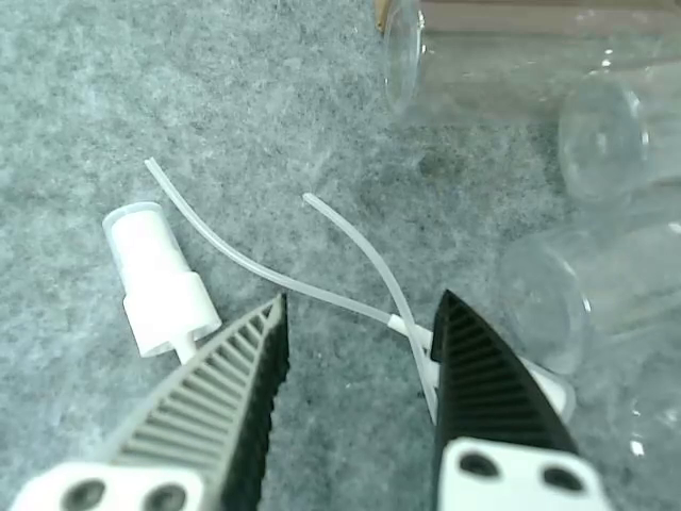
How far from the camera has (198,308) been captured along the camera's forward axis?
14.0 centimetres

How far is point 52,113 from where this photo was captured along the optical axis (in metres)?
0.157

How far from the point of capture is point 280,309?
0.129 m

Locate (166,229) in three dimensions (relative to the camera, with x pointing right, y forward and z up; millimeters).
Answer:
(-53, 148, 9)

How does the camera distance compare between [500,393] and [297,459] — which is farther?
[297,459]

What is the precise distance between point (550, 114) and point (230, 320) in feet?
0.422

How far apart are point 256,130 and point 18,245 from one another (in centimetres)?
8.2

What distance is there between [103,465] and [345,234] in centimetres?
9.8

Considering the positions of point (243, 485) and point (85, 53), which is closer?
point (243, 485)

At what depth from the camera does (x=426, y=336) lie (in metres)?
0.149

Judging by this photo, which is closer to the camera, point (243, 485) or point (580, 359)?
point (243, 485)

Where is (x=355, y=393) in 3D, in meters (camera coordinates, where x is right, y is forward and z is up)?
(0.005, 0.147, -0.041)

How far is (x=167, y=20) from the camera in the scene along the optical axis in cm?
16.6

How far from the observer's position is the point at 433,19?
0.531 ft

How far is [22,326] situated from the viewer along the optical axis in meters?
0.144

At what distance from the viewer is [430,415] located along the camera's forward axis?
0.481 ft

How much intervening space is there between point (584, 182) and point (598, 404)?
0.231ft

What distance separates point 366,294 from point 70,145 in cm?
10.7

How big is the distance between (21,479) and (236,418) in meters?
0.091

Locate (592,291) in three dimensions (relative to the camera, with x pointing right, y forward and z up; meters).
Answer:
(0.078, 0.150, -0.010)

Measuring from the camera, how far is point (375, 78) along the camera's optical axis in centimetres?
16.7
